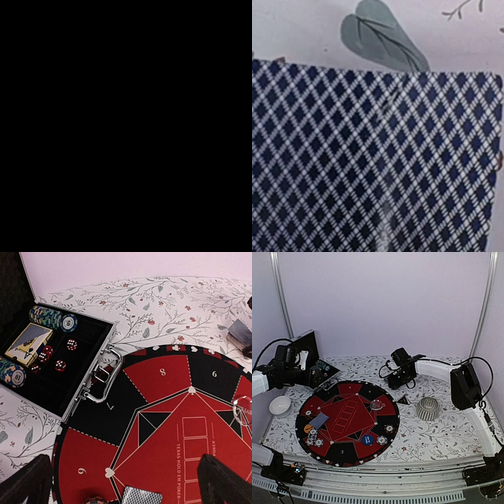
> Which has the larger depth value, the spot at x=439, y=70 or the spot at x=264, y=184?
The spot at x=439, y=70 lies farther out.
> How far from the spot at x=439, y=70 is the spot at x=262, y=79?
My estimate is 61 millimetres.
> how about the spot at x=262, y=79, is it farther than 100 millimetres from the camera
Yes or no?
No.
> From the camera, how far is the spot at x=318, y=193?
Depth: 70 millimetres.
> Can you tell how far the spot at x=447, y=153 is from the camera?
It's about 70 millimetres away.
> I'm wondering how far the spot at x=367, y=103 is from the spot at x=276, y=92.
Close to 16 millimetres.
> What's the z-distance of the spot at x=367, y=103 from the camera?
It's 71 millimetres away.
